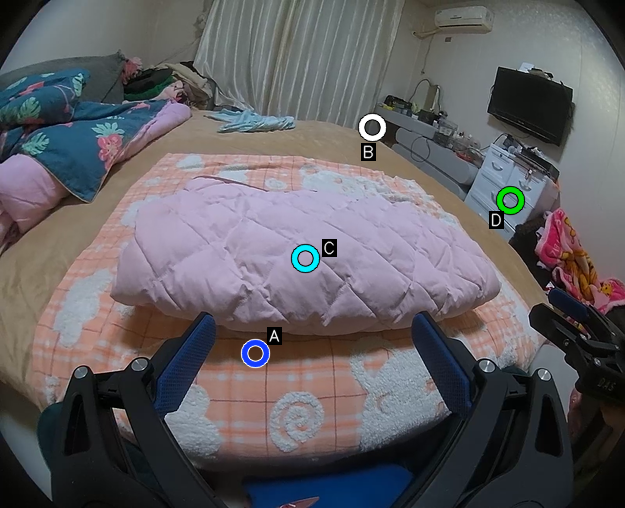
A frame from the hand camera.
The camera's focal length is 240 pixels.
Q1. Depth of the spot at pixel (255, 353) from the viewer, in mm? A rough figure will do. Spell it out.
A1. Two hundred seventy millimetres.

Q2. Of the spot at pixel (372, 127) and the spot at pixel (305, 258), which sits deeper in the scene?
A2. The spot at pixel (372, 127).

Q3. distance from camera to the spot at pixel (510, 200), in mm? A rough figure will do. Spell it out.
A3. One thousand one hundred seventy-two millimetres.

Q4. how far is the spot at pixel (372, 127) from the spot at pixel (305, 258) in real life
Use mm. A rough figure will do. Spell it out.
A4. Three thousand two hundred sixteen millimetres.

